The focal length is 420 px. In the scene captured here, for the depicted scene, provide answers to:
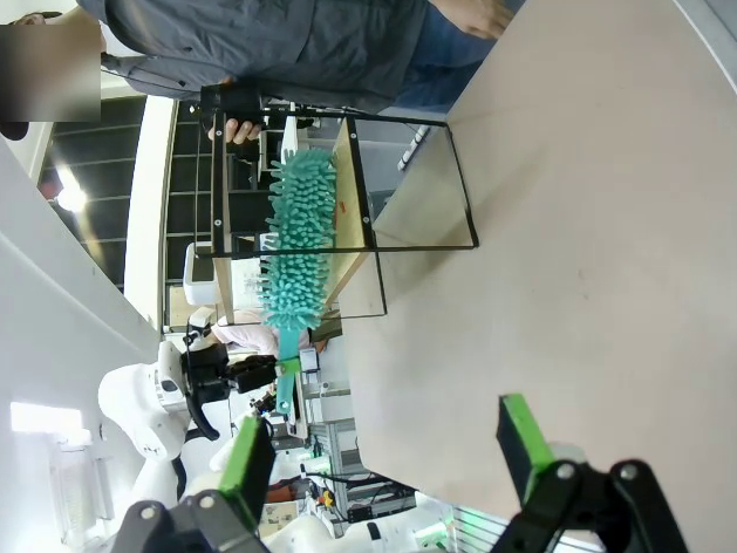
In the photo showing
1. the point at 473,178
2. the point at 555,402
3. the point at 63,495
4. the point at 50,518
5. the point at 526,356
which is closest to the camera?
the point at 555,402

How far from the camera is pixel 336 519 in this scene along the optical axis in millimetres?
2318

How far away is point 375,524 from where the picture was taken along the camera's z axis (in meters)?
0.938

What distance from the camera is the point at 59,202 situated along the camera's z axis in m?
3.691

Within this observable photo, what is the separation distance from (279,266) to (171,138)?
19.936 ft

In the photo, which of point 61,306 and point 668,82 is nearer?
point 668,82

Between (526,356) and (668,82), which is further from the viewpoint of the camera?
(526,356)

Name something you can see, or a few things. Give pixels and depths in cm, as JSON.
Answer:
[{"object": "shelf", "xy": [348, 195], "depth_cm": 56.0}]

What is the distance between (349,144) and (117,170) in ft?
19.832

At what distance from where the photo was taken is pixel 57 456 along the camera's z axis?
2.076 metres

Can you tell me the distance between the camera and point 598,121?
33.6 centimetres

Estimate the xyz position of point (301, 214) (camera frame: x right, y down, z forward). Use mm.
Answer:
(-99, -92, 619)

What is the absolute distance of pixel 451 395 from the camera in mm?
647

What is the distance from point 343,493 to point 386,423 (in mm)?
1492

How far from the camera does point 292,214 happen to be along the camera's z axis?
61.9 cm

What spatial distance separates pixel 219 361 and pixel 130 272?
536.9cm

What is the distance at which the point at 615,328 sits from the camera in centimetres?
33.7

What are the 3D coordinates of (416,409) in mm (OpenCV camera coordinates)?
(92, 255, 780)
